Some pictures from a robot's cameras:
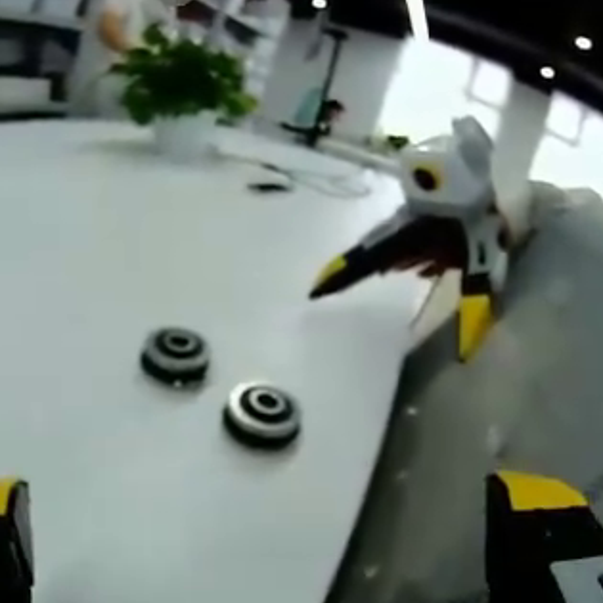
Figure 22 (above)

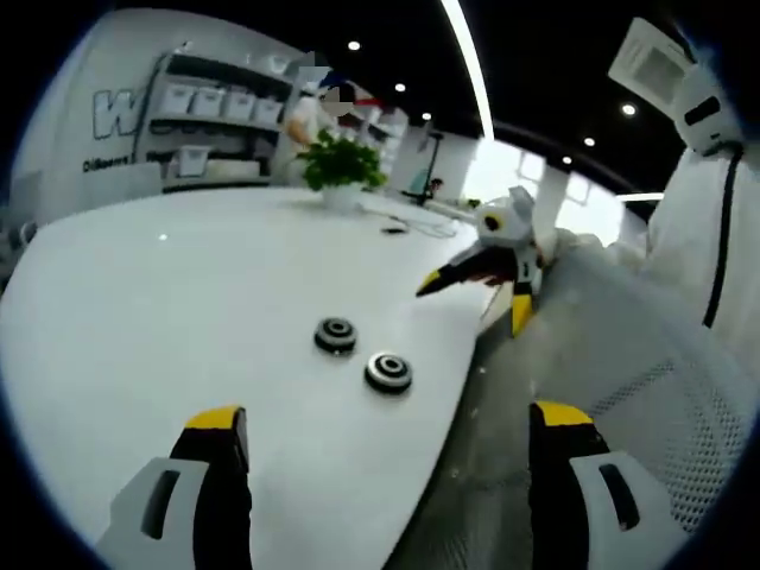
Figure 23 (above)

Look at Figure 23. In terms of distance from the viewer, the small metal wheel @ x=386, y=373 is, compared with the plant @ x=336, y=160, closer.
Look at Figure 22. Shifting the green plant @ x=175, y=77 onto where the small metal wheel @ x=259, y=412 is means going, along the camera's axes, 0.17 metres right, 0.54 metres down and 0.58 metres back.
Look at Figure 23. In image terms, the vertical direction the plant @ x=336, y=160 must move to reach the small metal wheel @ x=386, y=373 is down.
